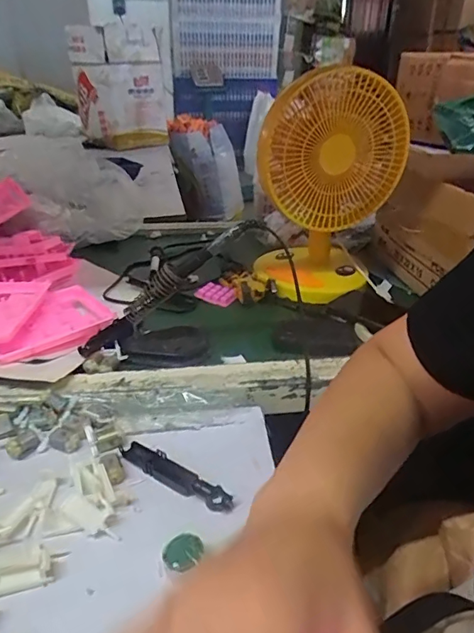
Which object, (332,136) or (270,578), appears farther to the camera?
(332,136)

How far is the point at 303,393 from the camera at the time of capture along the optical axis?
562 mm

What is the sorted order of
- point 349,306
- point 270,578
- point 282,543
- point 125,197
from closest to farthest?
point 270,578, point 282,543, point 349,306, point 125,197

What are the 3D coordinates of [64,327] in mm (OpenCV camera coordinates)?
(-225, 14, 627)

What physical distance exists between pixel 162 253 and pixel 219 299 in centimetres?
19.6

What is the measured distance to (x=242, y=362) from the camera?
60.0cm

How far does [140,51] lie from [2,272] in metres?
1.255

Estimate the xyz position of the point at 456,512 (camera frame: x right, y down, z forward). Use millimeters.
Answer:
(398, 354, 869)

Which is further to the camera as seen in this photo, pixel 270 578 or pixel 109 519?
pixel 109 519

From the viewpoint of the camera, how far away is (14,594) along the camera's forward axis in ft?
1.158

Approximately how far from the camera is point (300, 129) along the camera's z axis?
2.103 ft

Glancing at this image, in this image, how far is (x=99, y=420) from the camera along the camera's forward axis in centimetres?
50.0

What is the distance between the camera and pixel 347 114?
2.125 feet

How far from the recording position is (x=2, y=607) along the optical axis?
1.133 feet

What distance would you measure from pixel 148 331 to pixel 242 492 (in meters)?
0.286

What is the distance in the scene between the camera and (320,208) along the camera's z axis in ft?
2.291

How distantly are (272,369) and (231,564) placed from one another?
38.3 cm

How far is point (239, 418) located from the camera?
52.0cm

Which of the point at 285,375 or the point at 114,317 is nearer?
the point at 285,375

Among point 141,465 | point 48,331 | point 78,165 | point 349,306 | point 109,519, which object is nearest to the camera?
point 109,519

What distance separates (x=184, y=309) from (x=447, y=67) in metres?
1.582

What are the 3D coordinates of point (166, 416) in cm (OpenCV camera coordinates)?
(-7.5, 10.7, 51.4)

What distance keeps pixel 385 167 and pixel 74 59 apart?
4.663 feet
